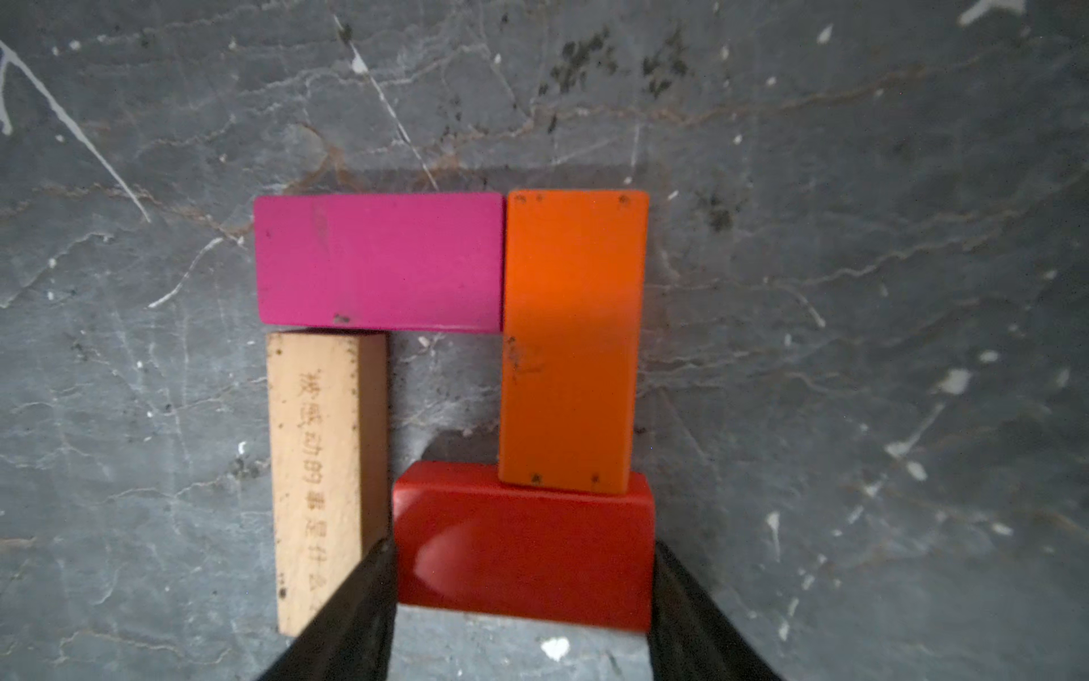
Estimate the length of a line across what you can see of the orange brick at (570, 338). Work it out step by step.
Physical span ≈ 2.8 cm
Edge pixels: (504, 334), (637, 343)
Apparent span = √((637 − 504)² + (343 − 334)²) = 133 px
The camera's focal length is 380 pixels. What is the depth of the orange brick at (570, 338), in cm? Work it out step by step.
Depth = focal length × physical span / apparent span = 380 × 2.8 / 133 = 8.0 cm
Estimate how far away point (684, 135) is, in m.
0.087
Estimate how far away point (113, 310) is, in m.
0.117
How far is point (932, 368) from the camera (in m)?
0.084
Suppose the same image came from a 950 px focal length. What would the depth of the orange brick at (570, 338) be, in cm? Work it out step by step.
Depth = focal length × physical span / apparent span = 950 × 2.8 / 133 = 20.0 cm
